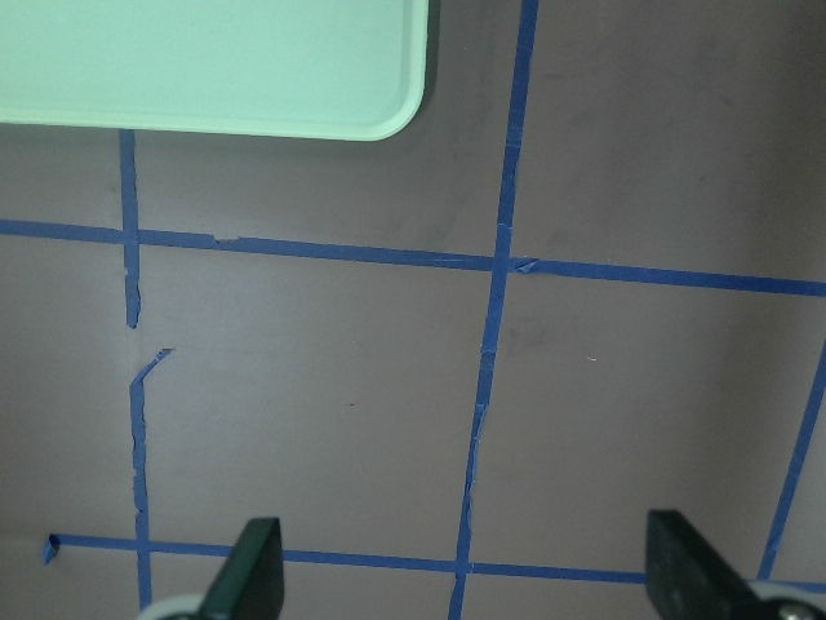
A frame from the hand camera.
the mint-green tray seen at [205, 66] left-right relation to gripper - Left
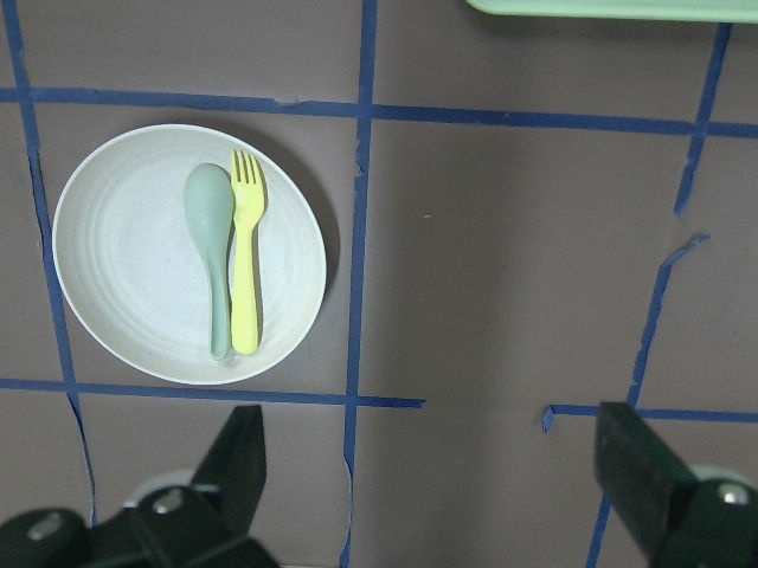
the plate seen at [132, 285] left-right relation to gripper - Left
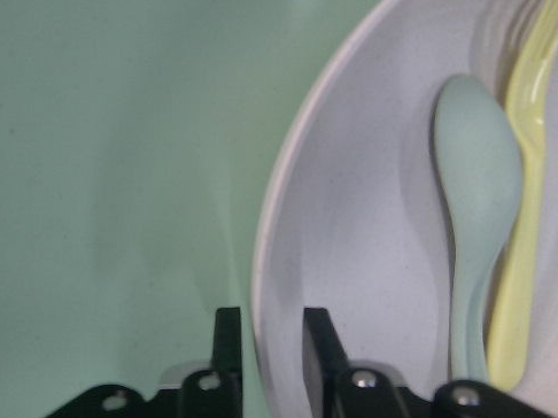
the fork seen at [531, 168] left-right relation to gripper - Right
